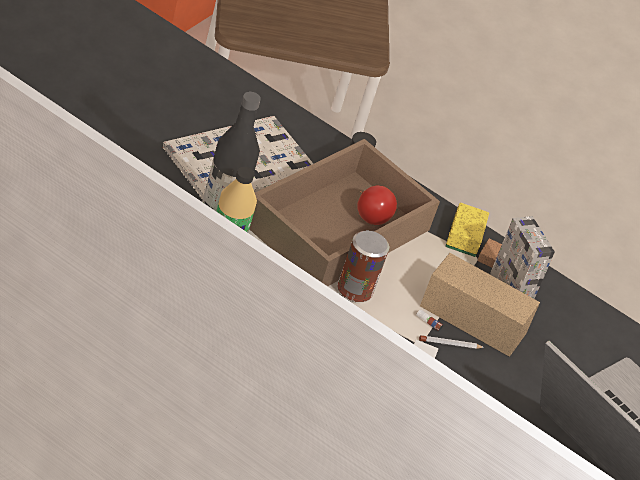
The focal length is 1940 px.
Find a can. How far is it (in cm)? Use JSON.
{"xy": [363, 266], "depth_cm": 338.6}
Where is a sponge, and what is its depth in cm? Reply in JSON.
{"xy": [467, 229], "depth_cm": 360.2}
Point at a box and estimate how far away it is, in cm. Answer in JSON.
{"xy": [479, 304], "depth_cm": 341.0}
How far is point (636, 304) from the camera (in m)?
5.080
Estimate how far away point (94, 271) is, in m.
3.094
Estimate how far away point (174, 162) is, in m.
3.610
